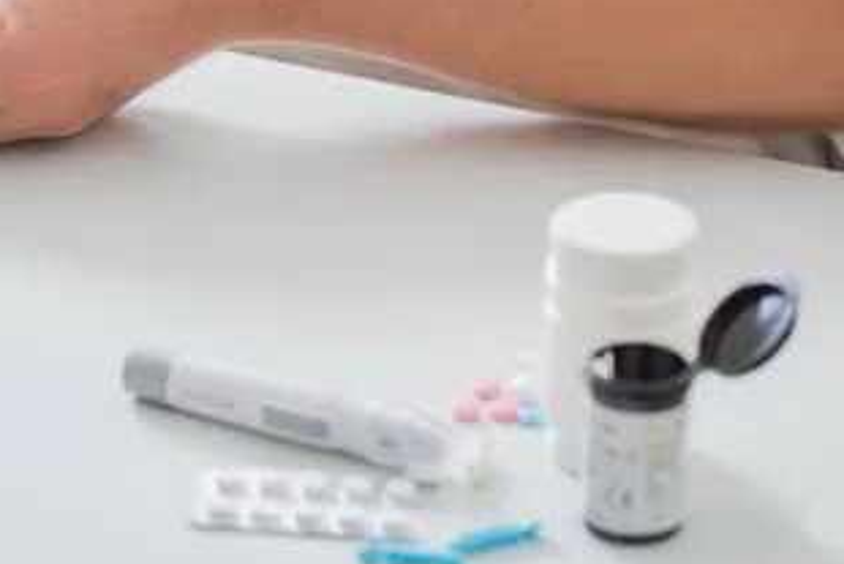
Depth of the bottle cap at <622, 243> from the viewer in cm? The bottle cap at <622, 243> appears at a camera distance of 103.2 centimeters.
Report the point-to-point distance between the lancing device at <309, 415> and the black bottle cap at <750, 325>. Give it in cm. In the real scene, the lancing device at <309, 415> and the black bottle cap at <750, 325> are separated by 12.6 centimeters, point to point.
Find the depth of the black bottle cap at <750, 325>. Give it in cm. The distance between the lens and the black bottle cap at <750, 325> is 103.0 centimeters.
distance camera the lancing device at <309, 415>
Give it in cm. The lancing device at <309, 415> appears at a camera distance of 108.3 centimeters.
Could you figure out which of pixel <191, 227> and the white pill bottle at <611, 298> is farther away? Of pixel <191, 227> and the white pill bottle at <611, 298>, the one with the larger depth is pixel <191, 227>.
